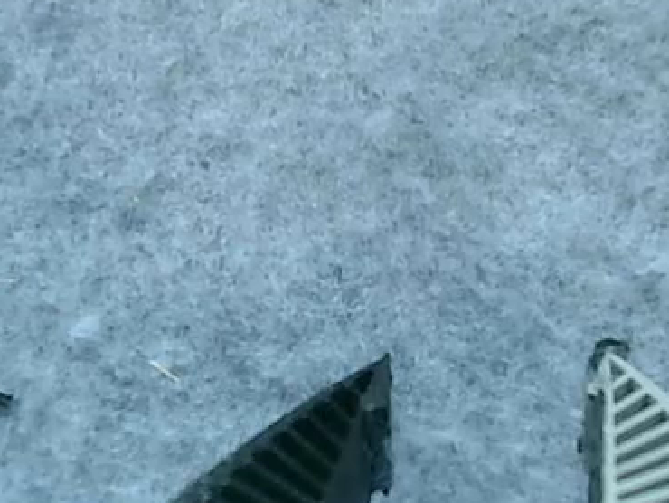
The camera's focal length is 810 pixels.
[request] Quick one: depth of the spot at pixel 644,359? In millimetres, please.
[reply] 128 millimetres
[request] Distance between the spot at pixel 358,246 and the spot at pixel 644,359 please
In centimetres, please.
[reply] 5.1 centimetres
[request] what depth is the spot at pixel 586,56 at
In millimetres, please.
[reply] 142 millimetres
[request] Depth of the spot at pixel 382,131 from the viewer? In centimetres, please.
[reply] 14.6 centimetres
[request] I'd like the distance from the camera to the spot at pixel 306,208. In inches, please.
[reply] 5.7 inches
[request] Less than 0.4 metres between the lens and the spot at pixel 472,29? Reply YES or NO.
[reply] YES
